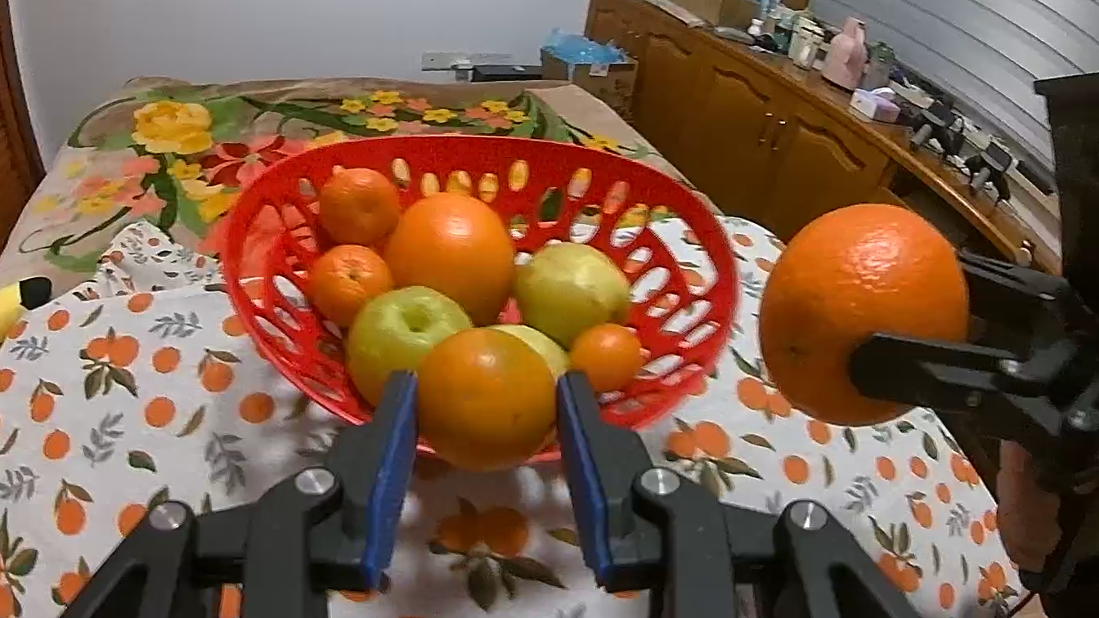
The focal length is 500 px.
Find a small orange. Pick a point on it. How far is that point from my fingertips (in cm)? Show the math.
Where the fingertips would meet: at (489, 386), depth ≈ 13.1 cm
Small orange: at (486, 398), depth ≈ 10.5 cm
Forward = object depth - fingertip depth = 10.5 - 13.1 = -2.6 cm
Right of the fingertips ≈ -0.1 cm
Down from the fingertips ≈ -0.4 cm
Distance = √(forward² + right² + down²) = √((-2.6)² + (-0.1)² + (-0.4)²) = 2.6 cm
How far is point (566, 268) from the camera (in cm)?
25.5
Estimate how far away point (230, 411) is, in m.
0.240
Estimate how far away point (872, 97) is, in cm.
104.3
